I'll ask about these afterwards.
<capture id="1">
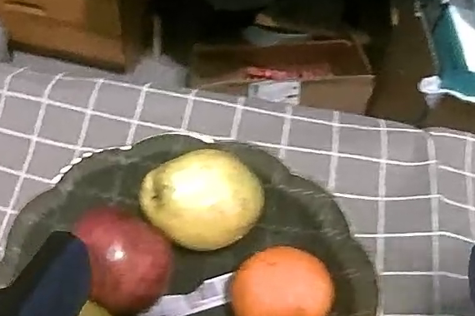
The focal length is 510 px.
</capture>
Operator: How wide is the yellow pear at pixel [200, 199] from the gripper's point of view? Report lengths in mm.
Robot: 68 mm
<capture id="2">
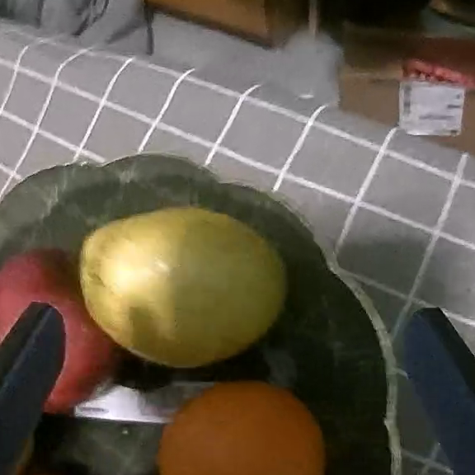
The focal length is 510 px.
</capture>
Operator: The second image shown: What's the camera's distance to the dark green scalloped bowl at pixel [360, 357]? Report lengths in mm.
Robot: 182 mm
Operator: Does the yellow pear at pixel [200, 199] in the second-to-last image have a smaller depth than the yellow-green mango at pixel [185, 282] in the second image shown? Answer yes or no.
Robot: no
